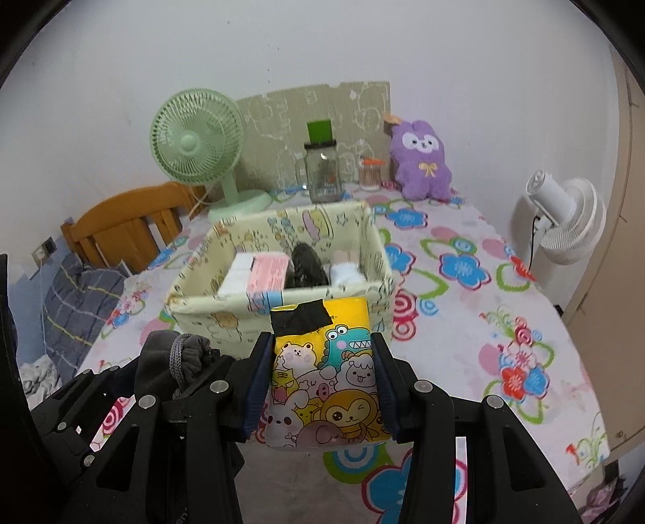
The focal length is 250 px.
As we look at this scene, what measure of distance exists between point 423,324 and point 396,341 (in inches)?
1.53

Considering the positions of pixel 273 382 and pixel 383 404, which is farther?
pixel 273 382

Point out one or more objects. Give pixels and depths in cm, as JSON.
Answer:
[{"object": "plush toy", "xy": [421, 161], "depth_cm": 48.0}, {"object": "glossy printed tissue pack", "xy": [323, 379], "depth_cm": 9.9}, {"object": "floral-sheeted bed", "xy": [464, 323], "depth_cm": 24.6}, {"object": "fabric box", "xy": [282, 298], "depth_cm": 17.6}]

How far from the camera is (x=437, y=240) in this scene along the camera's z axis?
38.2 cm

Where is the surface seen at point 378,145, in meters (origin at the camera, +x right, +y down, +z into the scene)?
(0.154, -0.347, 0.582)

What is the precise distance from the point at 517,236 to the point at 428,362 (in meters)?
0.809

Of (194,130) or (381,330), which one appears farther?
(194,130)

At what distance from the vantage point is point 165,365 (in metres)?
0.118

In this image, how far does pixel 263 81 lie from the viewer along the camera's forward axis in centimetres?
48.3

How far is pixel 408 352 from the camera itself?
23.2 centimetres

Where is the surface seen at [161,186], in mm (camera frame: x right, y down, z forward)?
(-510, -286, 636)

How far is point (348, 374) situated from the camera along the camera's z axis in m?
0.098

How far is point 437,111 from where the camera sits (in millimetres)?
498

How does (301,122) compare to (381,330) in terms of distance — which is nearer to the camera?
(381,330)

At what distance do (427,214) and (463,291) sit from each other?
227 millimetres

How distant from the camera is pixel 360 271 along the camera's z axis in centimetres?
28.0

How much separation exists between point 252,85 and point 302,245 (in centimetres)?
52.7

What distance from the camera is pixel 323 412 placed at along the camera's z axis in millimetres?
89
